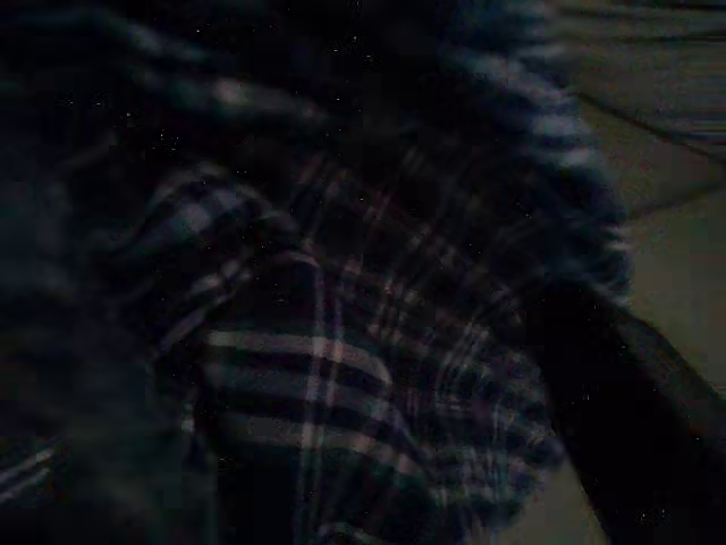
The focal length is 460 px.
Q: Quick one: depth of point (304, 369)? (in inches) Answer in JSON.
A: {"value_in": 3.2}
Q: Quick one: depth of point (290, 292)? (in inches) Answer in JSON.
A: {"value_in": 3.5}
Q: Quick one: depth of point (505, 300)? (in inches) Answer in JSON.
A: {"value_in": 4.3}
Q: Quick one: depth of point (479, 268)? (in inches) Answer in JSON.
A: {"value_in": 4.4}
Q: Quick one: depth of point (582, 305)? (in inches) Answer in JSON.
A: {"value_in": 3.2}
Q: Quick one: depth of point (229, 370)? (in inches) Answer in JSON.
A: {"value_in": 3.1}
